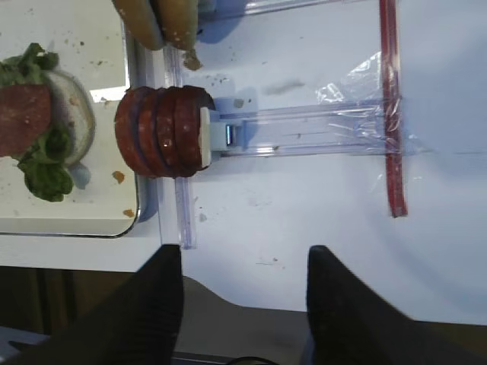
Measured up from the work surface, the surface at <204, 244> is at 0cm.
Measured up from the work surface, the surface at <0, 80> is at 3cm.
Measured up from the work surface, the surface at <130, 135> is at 7cm.
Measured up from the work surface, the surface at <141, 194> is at 2cm.
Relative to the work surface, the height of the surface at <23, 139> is 4cm.
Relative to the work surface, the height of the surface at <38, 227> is 2cm.
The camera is 28cm above the work surface.
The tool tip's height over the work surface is 17cm.
